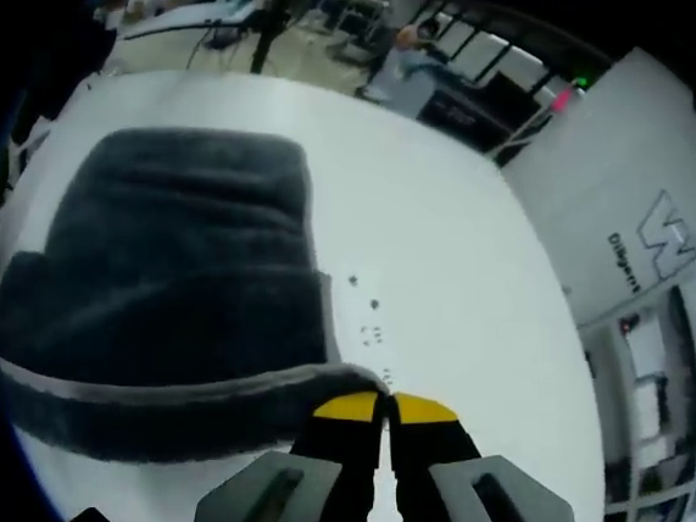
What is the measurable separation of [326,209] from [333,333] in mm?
149

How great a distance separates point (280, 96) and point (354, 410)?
19.97 inches

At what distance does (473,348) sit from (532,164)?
7.756 feet

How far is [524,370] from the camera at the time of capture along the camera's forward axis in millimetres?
299

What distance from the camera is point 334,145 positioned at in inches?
15.02

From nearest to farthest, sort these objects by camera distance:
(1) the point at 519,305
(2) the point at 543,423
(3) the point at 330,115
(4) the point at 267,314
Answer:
(4) the point at 267,314 < (2) the point at 543,423 < (1) the point at 519,305 < (3) the point at 330,115

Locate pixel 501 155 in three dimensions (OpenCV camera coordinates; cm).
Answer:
(143.3, -104.9, 202.0)

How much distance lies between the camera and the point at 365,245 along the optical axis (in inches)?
11.68

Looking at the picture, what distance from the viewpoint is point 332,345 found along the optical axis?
217mm

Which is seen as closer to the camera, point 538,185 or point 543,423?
point 543,423

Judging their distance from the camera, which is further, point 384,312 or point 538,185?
point 538,185

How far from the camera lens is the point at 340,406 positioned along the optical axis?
0.087m

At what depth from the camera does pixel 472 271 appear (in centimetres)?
35.9

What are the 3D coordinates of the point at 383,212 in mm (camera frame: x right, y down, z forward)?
(47, -65, 341)

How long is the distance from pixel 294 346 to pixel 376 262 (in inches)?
5.37

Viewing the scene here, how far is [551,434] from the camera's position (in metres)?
0.250

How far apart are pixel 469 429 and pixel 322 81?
2.951 metres

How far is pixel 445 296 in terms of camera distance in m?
0.307

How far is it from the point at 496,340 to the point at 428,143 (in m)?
0.462

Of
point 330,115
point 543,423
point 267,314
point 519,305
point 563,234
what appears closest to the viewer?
point 267,314

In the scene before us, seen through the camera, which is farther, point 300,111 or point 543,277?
point 543,277

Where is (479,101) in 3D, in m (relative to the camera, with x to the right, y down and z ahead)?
(1.054, -1.383, 1.681)

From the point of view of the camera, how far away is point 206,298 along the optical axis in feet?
0.609
